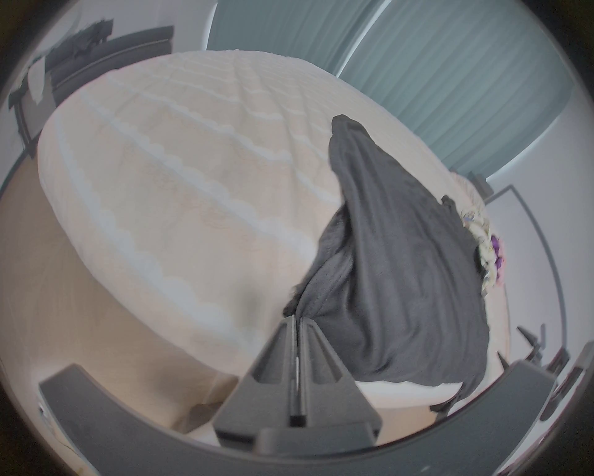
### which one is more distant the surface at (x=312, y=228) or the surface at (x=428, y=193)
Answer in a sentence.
Between the surface at (x=312, y=228) and the surface at (x=428, y=193), the object deeper in the scene is the surface at (x=428, y=193).

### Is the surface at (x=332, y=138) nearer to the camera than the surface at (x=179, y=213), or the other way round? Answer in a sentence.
Between the surface at (x=179, y=213) and the surface at (x=332, y=138), the one more in the foreground is the surface at (x=179, y=213).

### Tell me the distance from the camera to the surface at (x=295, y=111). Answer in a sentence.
Measured from the camera, the surface at (x=295, y=111) is 23.9 cm away.

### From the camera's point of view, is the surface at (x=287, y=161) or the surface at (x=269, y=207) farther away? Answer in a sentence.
Out of the surface at (x=269, y=207) and the surface at (x=287, y=161), the one further from the camera is the surface at (x=287, y=161).

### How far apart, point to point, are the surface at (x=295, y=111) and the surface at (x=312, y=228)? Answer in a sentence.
A straight line from the surface at (x=295, y=111) to the surface at (x=312, y=228) would be 23.5 cm long.

